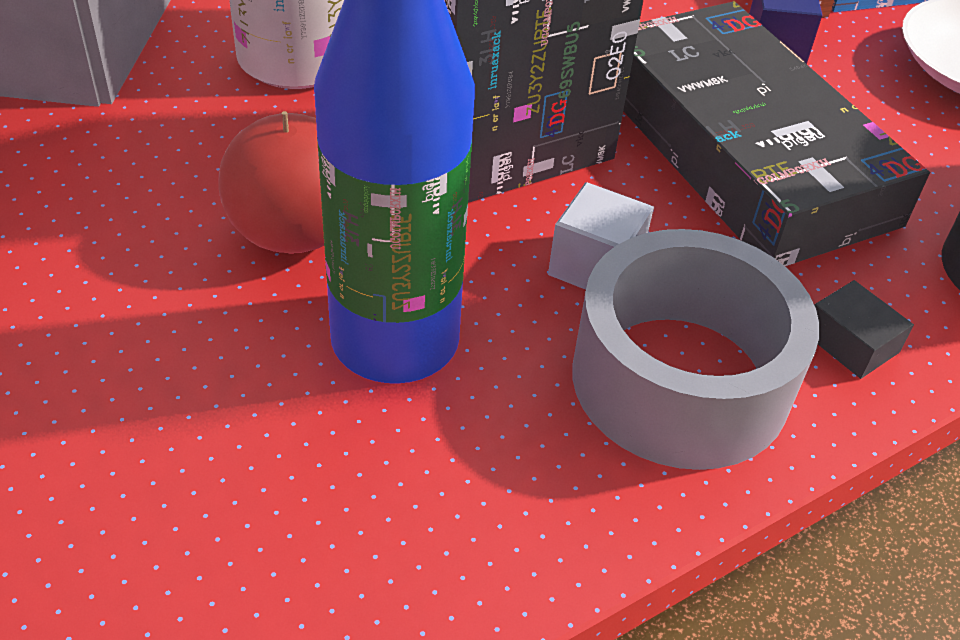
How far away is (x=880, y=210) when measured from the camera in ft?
1.824

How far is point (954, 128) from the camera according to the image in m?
0.644

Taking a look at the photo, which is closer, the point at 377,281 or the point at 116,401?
the point at 377,281

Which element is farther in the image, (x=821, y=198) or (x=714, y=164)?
(x=714, y=164)

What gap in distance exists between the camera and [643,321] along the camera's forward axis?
1.708 ft

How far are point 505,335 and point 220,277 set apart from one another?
0.463ft

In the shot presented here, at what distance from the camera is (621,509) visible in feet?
1.468

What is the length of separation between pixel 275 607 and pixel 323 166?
0.552 ft

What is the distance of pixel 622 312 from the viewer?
0.504 meters

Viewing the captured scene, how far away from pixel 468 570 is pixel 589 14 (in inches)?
10.63

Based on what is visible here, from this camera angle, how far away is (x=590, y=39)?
534 millimetres

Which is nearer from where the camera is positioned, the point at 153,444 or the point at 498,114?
the point at 153,444

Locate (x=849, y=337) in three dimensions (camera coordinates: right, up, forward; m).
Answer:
(0.169, -0.008, 0.498)

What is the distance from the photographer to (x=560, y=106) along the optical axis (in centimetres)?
55.6

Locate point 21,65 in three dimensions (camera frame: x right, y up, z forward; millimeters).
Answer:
(-252, 140, 597)

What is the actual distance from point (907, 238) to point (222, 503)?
0.375m

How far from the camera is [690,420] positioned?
440 millimetres

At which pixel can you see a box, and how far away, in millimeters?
(766, 136), 564 millimeters
